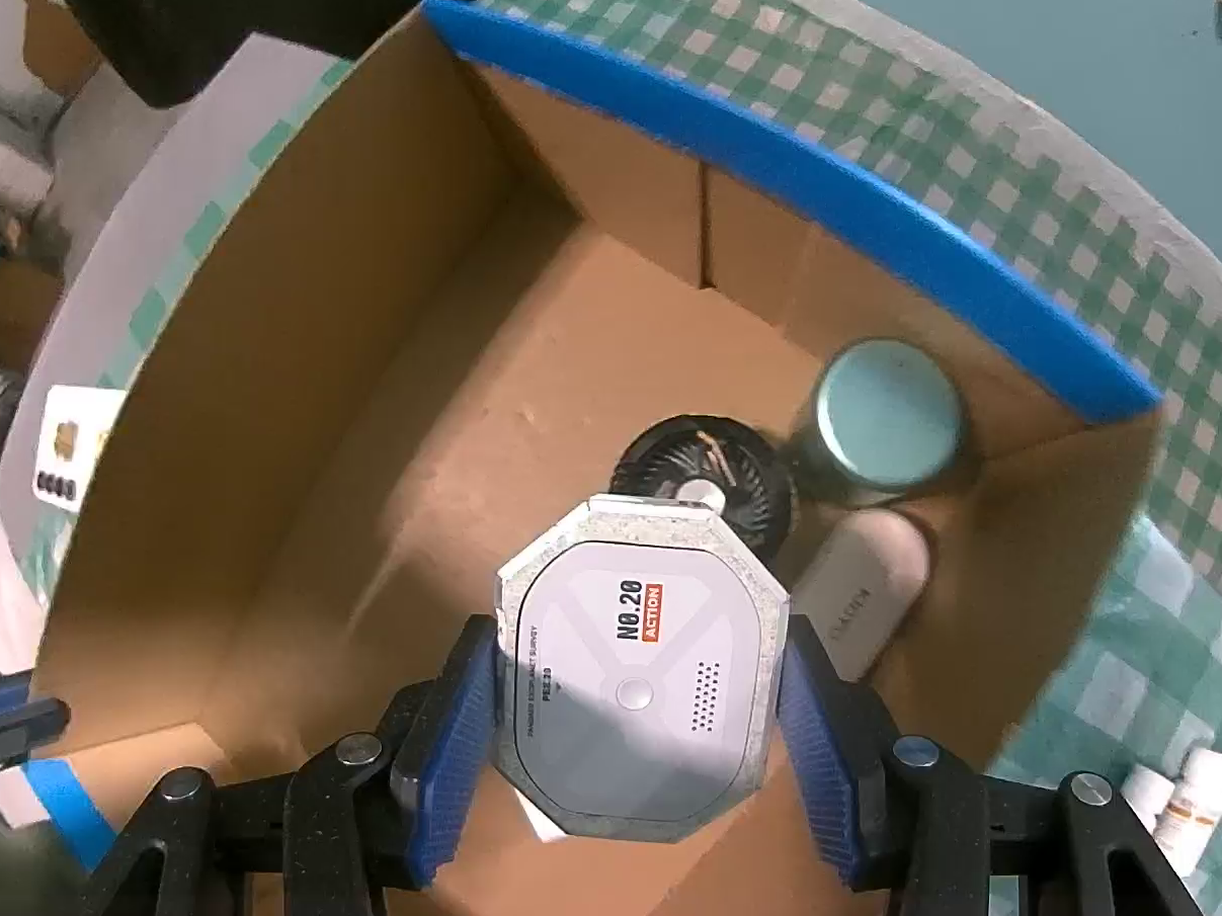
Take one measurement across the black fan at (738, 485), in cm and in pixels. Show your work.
True size ≈ 5.5 cm
Edges: (636, 439), (795, 511)
Apparent size = √((795 - 636)² + (511 - 439)²) = 175 px
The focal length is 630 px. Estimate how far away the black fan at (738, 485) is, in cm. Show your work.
Distance from the camera = focal length · true size / apparent size = 630 · 5.5 / 175 = 19.8 cm
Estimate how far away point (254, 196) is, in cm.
13.4
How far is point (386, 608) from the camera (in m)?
0.226
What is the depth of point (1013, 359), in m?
0.129
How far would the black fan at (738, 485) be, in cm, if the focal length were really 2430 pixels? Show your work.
Distance from the camera = focal length · true size / apparent size = 2430 · 5.5 / 175 = 76.4 cm
